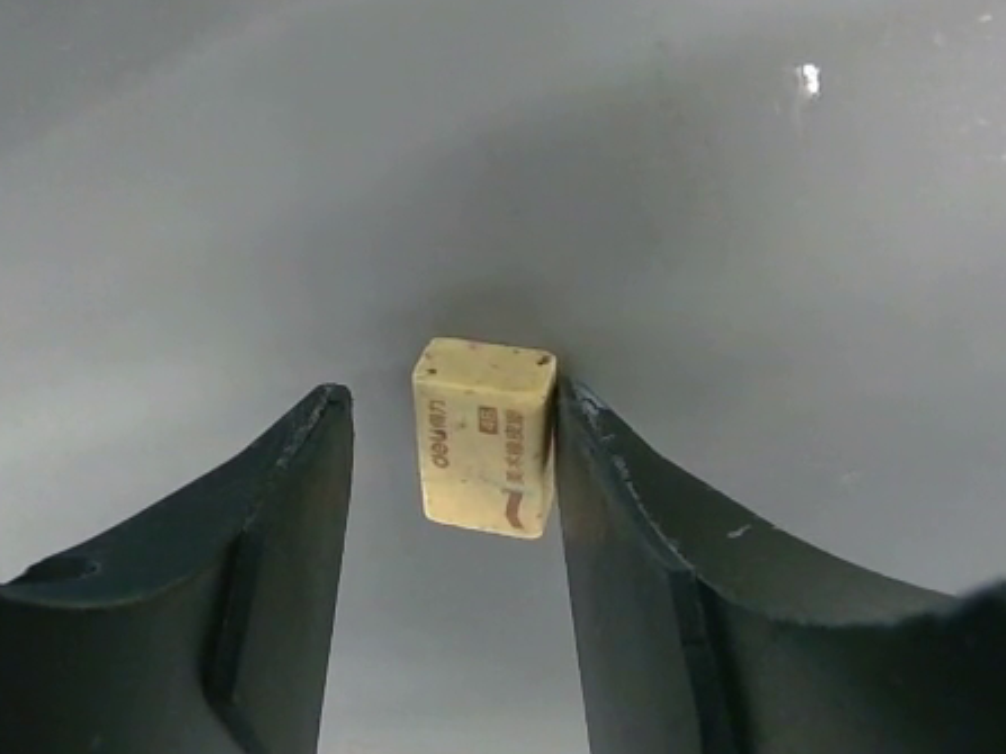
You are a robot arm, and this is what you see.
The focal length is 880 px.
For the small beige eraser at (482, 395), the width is 22 mm.
